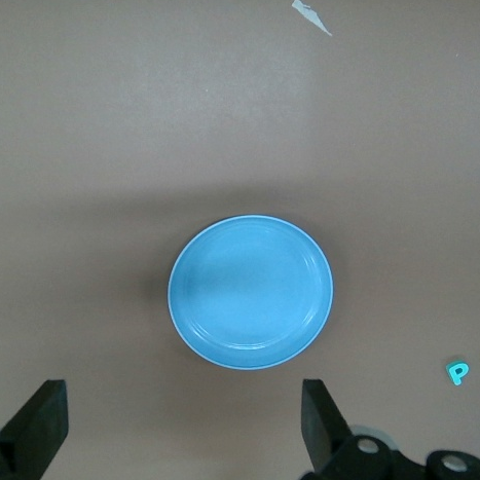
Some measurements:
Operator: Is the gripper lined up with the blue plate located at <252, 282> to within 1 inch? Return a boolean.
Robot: False
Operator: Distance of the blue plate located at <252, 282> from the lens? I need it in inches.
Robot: 19.3 inches
